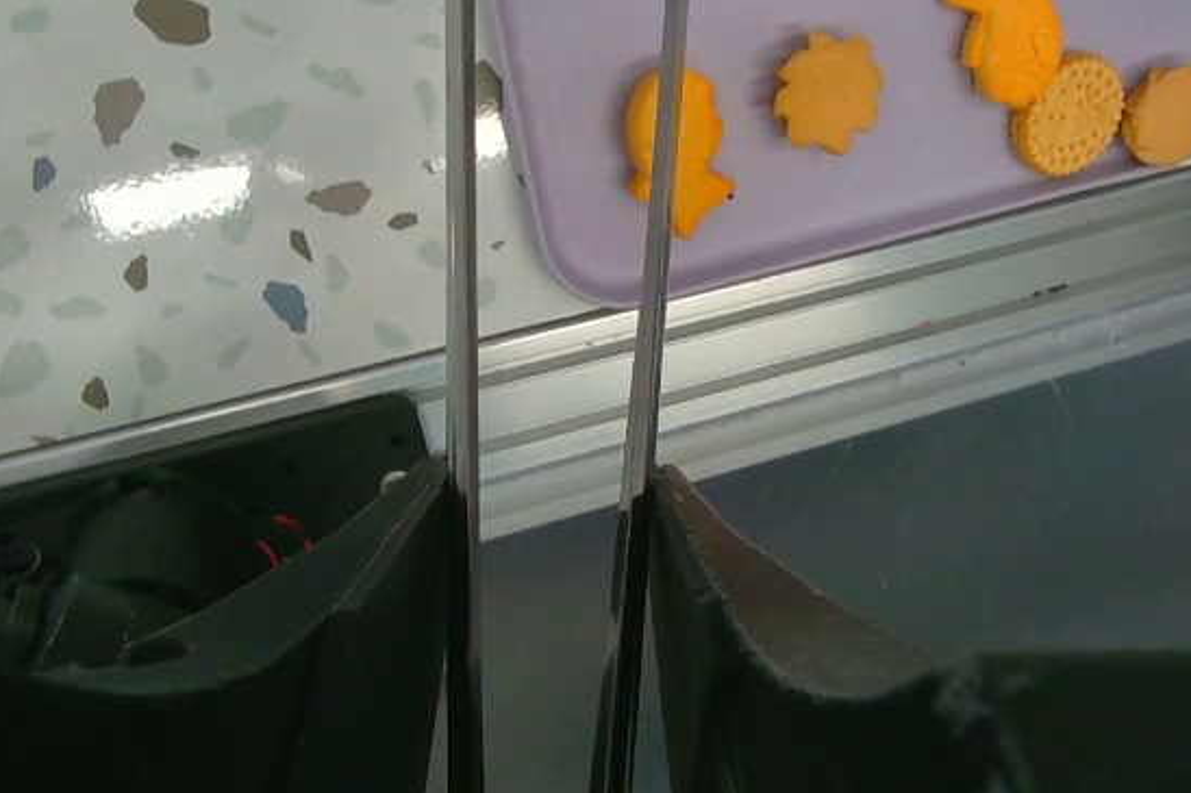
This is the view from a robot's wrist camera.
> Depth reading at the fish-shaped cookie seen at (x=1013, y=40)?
From the look of it, the fish-shaped cookie seen at (x=1013, y=40) is 31.4 centimetres from the camera.
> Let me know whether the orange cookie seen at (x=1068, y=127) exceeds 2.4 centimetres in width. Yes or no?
Yes.
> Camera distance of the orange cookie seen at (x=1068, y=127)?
Relative to the camera, the orange cookie seen at (x=1068, y=127) sits at a depth of 34.1 centimetres.
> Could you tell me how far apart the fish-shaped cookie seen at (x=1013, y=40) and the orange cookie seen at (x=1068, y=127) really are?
Between the fish-shaped cookie seen at (x=1013, y=40) and the orange cookie seen at (x=1068, y=127), the distance is 5.2 centimetres.
